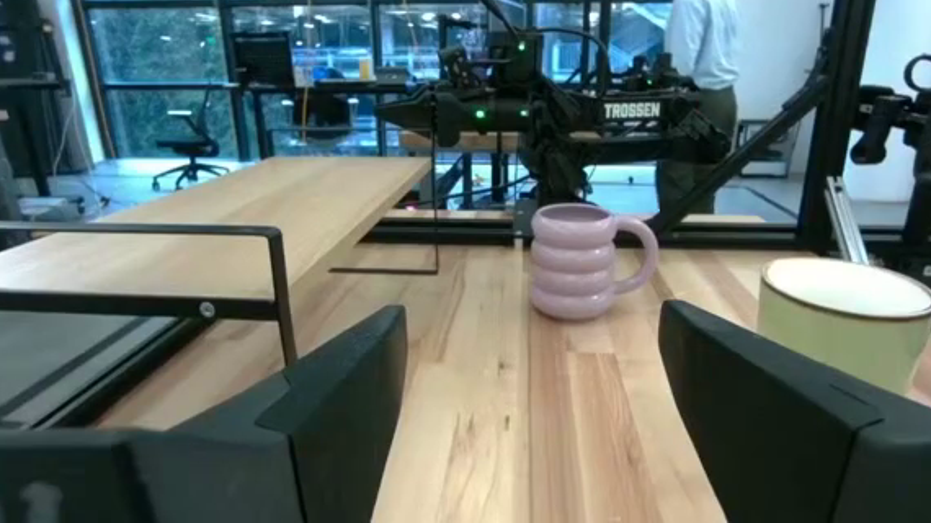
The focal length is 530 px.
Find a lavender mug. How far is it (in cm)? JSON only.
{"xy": [583, 259], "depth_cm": 52.3}
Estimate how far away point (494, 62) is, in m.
0.676
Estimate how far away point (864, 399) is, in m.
0.065
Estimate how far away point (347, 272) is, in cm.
68.4
